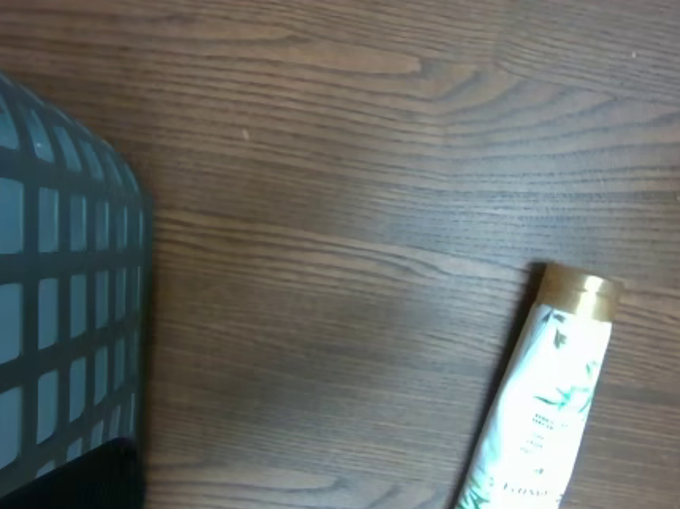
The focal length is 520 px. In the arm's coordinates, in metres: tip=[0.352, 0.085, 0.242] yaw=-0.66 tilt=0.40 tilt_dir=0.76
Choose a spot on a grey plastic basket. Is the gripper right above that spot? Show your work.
Grey plastic basket: pixel (27, 208)
Going straight down, the gripper lands at: (382, 316)
Gap right in the picture ≈ -0.127 m
Gap up in the picture ≈ 0.055 m
Picture right, in the arm's axes = (cos(yaw), sin(yaw)) = (cos(-0.66), sin(-0.66)) = (0.790, -0.613)
Picture up, in the arm's axes = (-sin(yaw), cos(yaw)) = (0.613, 0.790)
Move = gap right × picture right + gap up × picture up = -0.127 × (0.790, -0.613) + 0.055 × (0.613, 0.790) = (-0.067, 0.121) m
Goal = tip + move = (0.352, 0.085) + (-0.067, 0.121) = (0.285, 0.206) m
Distance to move = √((-0.067)² + 0.121²) = 0.138 m
Lined up (within 0.02 m)? 0.138 ≥ 0.02, so no
